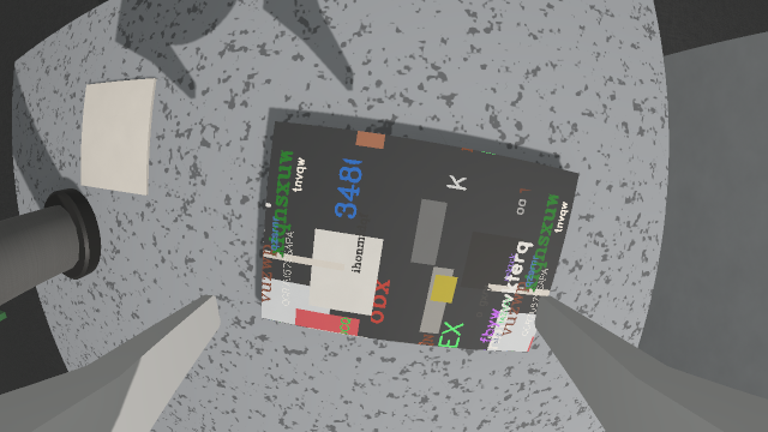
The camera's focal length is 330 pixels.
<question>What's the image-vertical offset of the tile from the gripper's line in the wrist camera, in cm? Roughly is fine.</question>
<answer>Up 7cm</answer>
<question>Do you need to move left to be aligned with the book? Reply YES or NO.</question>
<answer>NO</answer>
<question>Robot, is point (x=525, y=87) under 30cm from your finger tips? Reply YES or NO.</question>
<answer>YES</answer>
